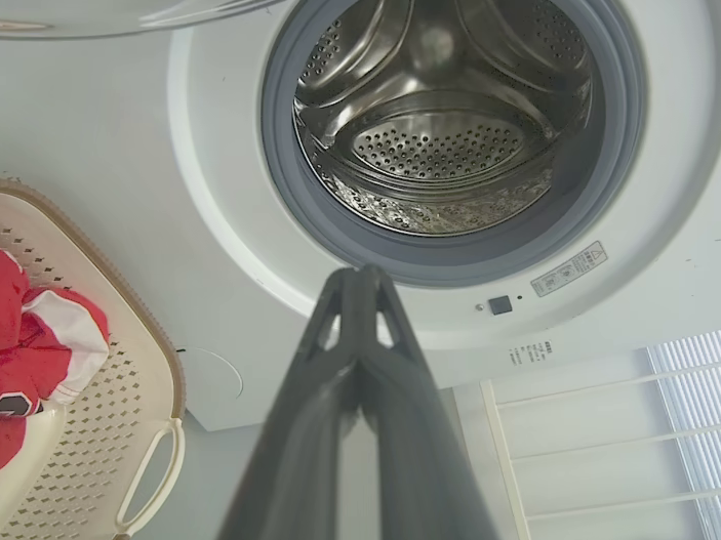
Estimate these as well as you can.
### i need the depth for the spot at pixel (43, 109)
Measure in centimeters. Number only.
47.0

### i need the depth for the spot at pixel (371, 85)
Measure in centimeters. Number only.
82.0

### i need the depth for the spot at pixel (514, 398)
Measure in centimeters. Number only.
205.7

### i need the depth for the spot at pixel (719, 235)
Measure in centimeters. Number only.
46.1

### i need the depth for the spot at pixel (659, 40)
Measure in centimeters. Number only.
38.0

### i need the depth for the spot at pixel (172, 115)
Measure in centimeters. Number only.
45.7

